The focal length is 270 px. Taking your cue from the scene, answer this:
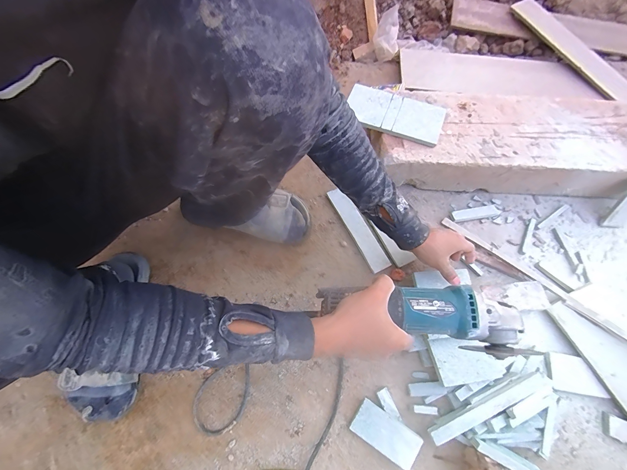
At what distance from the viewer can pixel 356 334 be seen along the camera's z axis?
28.2cm

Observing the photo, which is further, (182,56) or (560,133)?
(560,133)

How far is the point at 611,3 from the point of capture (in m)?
0.838

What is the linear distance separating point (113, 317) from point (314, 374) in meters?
0.332

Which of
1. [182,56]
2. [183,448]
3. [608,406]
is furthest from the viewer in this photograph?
[608,406]

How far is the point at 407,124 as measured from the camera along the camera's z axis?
0.545 metres

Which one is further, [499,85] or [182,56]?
[499,85]

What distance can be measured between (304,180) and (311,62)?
46.6 cm

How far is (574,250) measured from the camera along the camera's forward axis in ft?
1.872

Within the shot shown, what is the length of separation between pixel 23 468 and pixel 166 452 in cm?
20.3

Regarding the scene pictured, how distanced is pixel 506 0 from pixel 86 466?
147.3cm

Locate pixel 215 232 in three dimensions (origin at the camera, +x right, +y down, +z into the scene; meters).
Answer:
(-0.202, -0.004, 0.555)

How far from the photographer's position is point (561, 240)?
57.9cm

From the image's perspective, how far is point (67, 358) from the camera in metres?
0.203

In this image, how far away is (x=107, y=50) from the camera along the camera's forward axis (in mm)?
158

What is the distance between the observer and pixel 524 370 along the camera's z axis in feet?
1.504

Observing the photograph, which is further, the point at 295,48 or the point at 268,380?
the point at 268,380

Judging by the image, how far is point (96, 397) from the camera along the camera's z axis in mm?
401

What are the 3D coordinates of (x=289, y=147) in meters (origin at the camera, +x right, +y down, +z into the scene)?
(-0.017, -0.061, 0.188)

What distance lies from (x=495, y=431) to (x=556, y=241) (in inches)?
16.32

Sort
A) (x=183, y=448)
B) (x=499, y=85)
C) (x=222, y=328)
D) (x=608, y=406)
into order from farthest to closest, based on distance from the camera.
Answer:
(x=499, y=85), (x=608, y=406), (x=183, y=448), (x=222, y=328)

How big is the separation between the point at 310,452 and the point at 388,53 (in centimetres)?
95.9

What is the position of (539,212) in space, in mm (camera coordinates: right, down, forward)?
(508, -51, 606)
